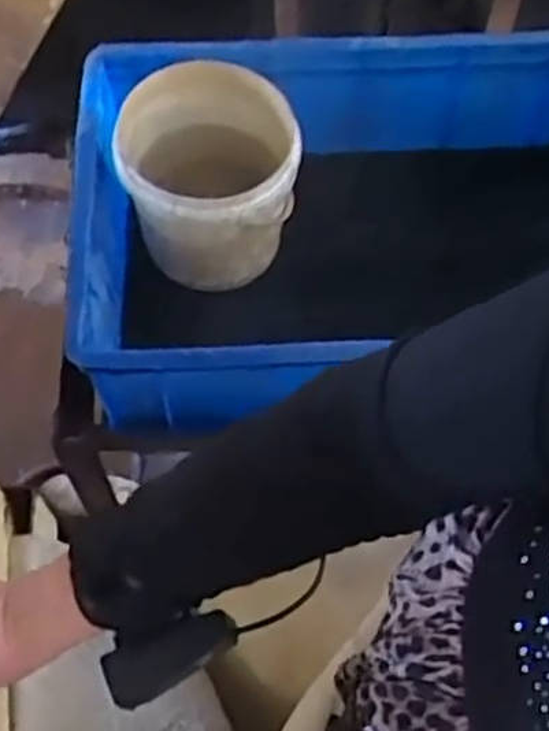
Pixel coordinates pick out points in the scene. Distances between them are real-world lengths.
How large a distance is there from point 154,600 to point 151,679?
0.139ft

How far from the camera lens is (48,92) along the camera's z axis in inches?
62.34

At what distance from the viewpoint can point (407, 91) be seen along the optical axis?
926 mm

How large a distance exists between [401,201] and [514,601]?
69.7 cm

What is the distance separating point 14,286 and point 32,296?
4.0cm

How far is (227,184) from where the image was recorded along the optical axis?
951 millimetres

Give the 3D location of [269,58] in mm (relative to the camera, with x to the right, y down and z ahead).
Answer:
(-5, -286, 860)

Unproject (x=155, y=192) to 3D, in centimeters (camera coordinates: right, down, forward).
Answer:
(-10.1, -14.5, 76.9)

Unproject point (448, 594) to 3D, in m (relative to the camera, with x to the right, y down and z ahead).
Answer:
(0.066, 0.087, 0.330)

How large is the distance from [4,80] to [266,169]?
0.720m

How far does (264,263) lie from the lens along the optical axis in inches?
34.99

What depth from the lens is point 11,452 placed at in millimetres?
1663

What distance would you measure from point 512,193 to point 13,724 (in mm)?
711

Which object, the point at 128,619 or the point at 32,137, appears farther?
the point at 32,137

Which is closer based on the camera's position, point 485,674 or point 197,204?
point 485,674

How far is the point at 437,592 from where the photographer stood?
33.4 centimetres

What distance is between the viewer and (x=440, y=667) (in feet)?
1.035

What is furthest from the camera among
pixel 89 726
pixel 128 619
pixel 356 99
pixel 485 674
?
pixel 356 99

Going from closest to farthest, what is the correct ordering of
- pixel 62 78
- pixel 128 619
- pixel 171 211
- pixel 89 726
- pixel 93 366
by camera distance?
pixel 128 619 → pixel 89 726 → pixel 93 366 → pixel 171 211 → pixel 62 78

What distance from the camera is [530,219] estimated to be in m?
0.936

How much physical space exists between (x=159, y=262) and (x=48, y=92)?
2.765ft

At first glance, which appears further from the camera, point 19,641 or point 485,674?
point 19,641

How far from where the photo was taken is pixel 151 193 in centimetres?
77.2
